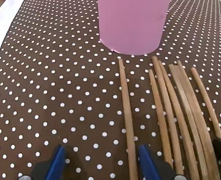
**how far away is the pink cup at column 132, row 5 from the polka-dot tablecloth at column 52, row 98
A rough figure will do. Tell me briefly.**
Estimated: 112 mm.

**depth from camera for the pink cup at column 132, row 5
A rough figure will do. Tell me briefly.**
133 mm, roughly.

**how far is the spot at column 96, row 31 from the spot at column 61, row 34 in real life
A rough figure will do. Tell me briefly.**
Just about 46 mm.

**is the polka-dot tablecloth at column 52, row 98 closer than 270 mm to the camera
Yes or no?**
Yes

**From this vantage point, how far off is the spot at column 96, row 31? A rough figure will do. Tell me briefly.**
Maybe 207 mm.

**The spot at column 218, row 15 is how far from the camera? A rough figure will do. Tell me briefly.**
Depth: 289 mm.

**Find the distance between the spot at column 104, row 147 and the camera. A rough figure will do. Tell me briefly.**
Approximately 118 mm.

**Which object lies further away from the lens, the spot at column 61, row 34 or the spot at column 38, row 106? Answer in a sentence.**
The spot at column 61, row 34 is more distant.

